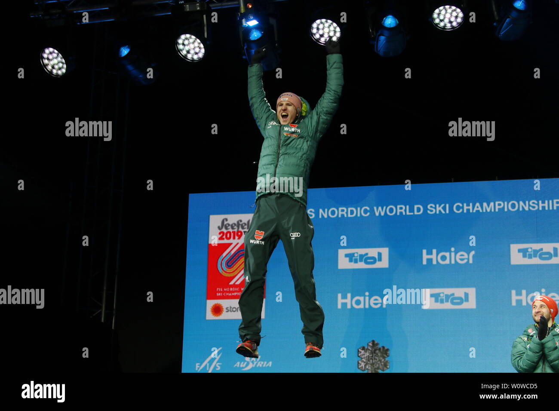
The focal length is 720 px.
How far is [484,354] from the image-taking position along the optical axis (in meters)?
6.15

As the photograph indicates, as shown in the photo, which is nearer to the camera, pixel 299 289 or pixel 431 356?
pixel 299 289

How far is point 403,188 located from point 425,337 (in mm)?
1381

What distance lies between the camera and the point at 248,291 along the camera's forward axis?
4.80 meters

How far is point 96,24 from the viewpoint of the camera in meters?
6.96

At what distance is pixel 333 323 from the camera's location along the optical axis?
6.48 meters

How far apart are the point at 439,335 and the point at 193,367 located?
228 centimetres

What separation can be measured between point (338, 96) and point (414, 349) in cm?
244

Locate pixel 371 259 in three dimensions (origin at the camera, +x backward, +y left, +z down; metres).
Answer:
(-6.55, -0.84, 0.49)

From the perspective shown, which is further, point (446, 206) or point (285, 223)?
point (446, 206)

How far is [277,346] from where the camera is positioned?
6.54m

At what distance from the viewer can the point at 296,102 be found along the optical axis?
17.1 ft

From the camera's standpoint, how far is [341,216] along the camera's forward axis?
22.1 feet

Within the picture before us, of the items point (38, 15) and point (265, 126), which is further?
point (38, 15)

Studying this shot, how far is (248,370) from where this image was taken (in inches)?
258

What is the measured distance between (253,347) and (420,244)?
94.5 inches

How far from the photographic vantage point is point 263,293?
481 centimetres

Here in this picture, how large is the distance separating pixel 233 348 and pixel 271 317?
1.54 feet

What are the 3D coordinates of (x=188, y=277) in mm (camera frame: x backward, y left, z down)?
(-6953, 877, 698)

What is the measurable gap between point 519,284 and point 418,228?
995mm

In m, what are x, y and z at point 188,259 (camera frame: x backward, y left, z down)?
(-7.00, 0.89, 0.53)
